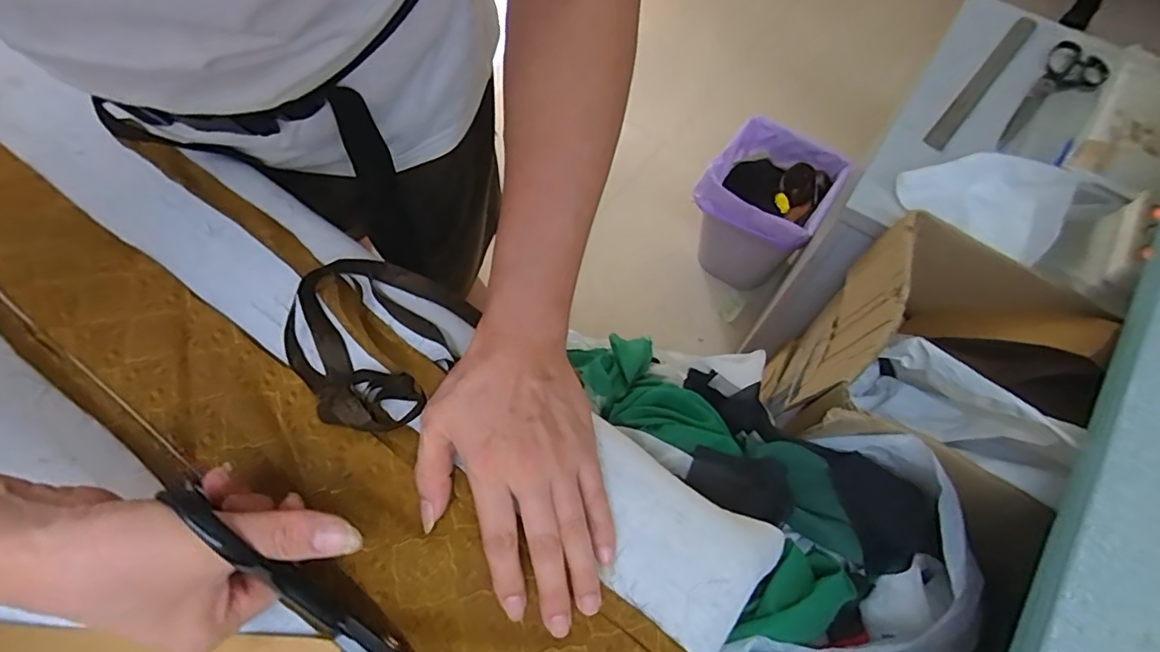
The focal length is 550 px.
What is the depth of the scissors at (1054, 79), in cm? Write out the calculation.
Edges: (996, 145), (1110, 71)
Physical size across the line of sight: about 18.0 cm
Apparent size = sqrt((1110 - 996)^2 + (145 - 71)^2) = 136 px
Depth = focal length * physical size / apparent size = 550 * 18.0 / 136 = 72.8 cm
